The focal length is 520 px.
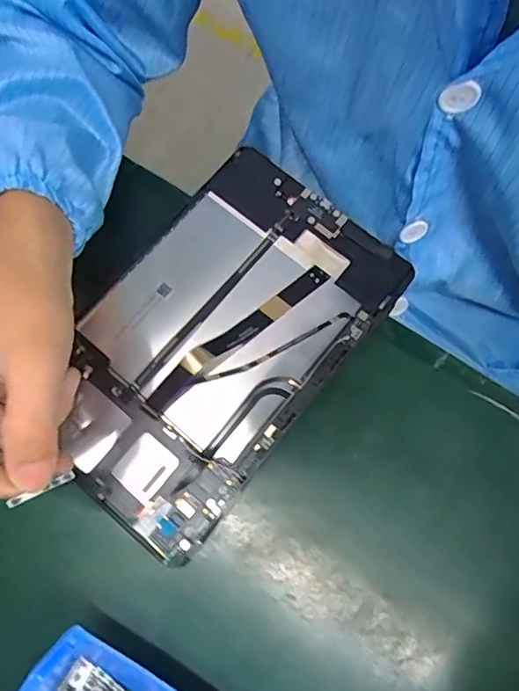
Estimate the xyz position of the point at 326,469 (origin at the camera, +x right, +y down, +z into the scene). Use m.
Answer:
(0.043, 0.079, 0.336)

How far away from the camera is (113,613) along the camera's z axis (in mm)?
327

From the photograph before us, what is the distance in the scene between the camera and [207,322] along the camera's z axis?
339 millimetres

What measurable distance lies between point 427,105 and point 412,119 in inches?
0.56

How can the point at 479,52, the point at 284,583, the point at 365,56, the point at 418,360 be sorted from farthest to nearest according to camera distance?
the point at 418,360
the point at 284,583
the point at 365,56
the point at 479,52

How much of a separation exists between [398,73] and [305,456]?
0.228m

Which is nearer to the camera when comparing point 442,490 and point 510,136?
point 510,136

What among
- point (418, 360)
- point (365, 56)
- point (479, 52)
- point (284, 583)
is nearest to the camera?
point (479, 52)

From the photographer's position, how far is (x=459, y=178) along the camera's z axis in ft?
1.047

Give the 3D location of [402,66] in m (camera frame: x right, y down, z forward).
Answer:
(0.075, -0.147, 0.275)

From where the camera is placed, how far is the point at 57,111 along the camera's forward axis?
0.321 m

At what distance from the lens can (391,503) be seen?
33.3 cm

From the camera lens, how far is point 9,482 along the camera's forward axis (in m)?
0.231

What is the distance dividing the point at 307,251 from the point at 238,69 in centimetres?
74.8

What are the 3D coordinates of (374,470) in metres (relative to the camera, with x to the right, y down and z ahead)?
(0.074, 0.081, 0.337)

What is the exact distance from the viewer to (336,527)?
32.9cm

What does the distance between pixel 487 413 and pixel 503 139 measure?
171 millimetres

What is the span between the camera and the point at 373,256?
0.347m

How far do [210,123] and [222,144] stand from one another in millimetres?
44

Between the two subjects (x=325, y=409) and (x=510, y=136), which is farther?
(x=325, y=409)

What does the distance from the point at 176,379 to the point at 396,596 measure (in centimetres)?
18.8

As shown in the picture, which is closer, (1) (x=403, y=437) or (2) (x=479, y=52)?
(2) (x=479, y=52)

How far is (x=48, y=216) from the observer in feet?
0.937
